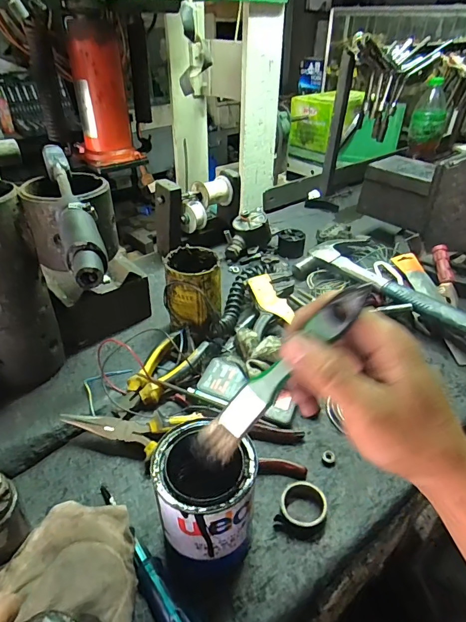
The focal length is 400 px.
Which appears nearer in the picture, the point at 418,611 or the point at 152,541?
the point at 152,541

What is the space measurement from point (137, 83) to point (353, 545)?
0.978 m

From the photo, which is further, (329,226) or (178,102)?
(178,102)

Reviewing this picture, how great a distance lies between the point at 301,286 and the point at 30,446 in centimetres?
47.1

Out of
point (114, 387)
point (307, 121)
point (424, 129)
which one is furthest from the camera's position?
point (307, 121)

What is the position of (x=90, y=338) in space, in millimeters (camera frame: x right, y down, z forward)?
(-200, 38, 560)

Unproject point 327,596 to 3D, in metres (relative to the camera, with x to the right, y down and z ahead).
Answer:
(0.083, 0.253, 0.354)

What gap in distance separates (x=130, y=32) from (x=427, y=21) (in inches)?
51.86

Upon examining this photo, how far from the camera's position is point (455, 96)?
1.108 m

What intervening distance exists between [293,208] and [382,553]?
0.777m

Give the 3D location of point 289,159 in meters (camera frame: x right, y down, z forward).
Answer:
(0.235, -0.635, 1.676)

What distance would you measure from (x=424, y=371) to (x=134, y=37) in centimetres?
93.6

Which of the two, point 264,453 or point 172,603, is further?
point 264,453

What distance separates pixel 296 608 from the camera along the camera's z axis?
32.8cm

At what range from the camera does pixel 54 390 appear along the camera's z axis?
0.497 meters

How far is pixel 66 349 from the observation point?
1.770 feet

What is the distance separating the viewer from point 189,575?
34.7 centimetres

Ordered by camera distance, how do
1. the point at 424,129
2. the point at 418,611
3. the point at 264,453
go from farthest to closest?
1. the point at 424,129
2. the point at 418,611
3. the point at 264,453

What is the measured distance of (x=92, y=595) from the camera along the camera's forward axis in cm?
31.2

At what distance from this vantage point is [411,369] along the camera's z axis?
228mm

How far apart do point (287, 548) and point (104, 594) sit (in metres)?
0.158

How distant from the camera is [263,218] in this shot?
77.1cm

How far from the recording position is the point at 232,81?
1.107m
